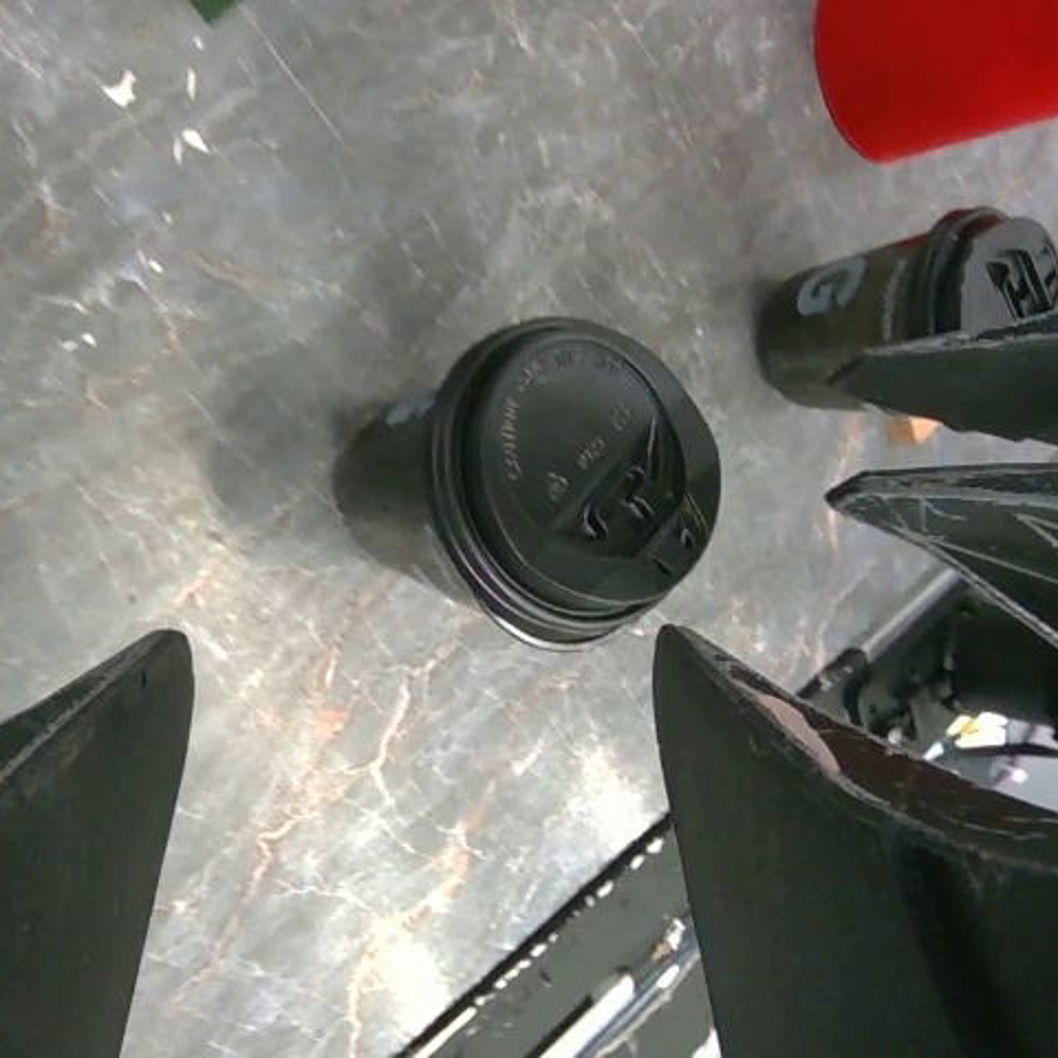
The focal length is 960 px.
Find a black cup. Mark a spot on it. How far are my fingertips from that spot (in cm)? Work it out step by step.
Where the fingertips would meet: at (416, 651), depth ≈ 14.9 cm
Black cup: at (527, 483), depth ≈ 24.5 cm
Ahead = object depth - fingertip depth = 24.5 - 14.9 = 9.6 cm
Right of the fingertips ≈ 2.7 cm
Down from the fingertips ≈ -3.1 cm
Distance = √(ahead² + right² + down²) = √(9.6² + 2.7² + (-3.1)²) = 10.4 cm
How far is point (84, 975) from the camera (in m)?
0.102
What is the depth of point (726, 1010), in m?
0.111
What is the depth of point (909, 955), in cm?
6.9
